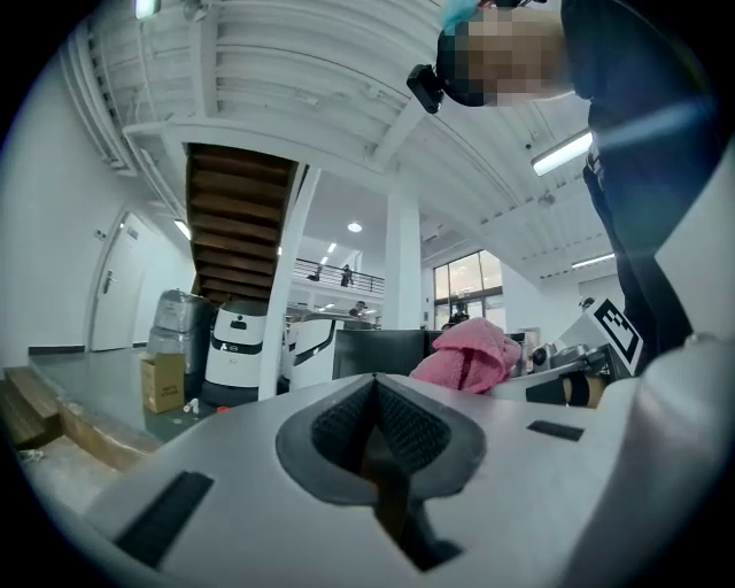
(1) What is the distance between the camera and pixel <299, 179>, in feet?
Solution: 5.6
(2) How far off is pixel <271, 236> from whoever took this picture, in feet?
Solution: 6.4
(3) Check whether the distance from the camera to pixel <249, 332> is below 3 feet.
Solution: Nope
